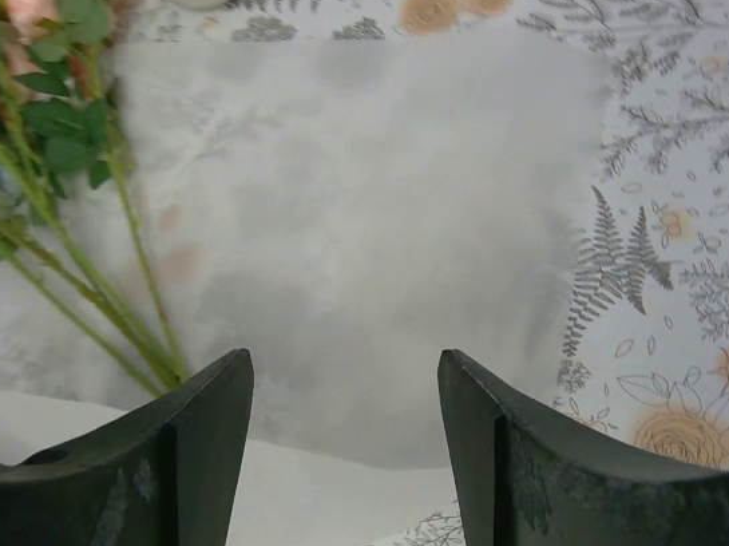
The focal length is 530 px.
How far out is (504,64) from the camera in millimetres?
345

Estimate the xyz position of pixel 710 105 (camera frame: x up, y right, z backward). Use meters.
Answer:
(0.094, 0.195, -0.303)

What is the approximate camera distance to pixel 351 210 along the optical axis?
353 mm

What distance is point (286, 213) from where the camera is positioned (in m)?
0.37

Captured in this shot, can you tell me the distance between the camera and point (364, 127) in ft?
1.20

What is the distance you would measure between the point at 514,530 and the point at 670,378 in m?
0.24

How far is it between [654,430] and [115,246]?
386 millimetres

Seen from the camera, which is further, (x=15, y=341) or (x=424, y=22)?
(x=15, y=341)

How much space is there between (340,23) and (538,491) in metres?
0.39

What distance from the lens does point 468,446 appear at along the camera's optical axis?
115 millimetres

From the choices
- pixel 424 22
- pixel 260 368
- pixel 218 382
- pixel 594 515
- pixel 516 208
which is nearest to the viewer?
pixel 594 515

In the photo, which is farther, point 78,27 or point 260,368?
point 78,27

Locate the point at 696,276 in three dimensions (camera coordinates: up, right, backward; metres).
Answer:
(-0.002, 0.178, -0.284)

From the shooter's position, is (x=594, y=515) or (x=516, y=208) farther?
(x=516, y=208)

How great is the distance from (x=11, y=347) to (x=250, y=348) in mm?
222

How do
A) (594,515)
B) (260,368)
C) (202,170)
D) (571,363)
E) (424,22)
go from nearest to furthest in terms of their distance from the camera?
(594,515)
(571,363)
(260,368)
(424,22)
(202,170)

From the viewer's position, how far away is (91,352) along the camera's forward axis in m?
0.39

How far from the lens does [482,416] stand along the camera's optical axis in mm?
102

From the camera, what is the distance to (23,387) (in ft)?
1.32

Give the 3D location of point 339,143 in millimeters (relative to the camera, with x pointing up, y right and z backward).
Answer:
(89, -18, -368)

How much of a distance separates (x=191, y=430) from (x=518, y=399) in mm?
63

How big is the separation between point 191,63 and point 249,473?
0.32 m

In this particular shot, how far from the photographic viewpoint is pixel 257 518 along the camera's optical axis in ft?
1.06
